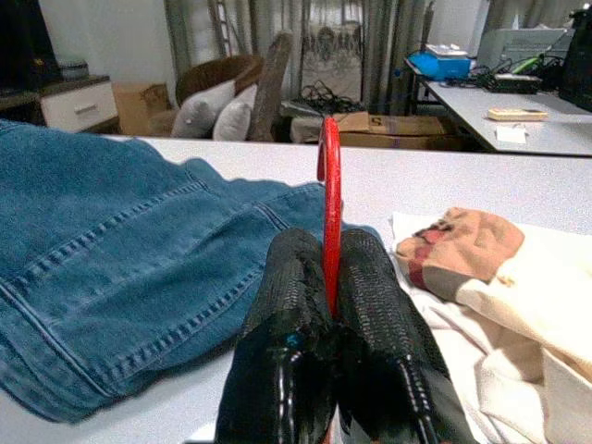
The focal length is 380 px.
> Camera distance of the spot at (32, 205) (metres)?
Around 0.270 m
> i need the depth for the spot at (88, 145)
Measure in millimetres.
Around 319 mm
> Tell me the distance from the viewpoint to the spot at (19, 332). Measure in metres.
Around 0.213 m
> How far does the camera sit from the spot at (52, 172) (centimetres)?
Around 29.2 cm
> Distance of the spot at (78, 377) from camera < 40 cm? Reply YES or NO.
YES
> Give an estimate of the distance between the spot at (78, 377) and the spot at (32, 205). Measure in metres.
Around 0.133 m
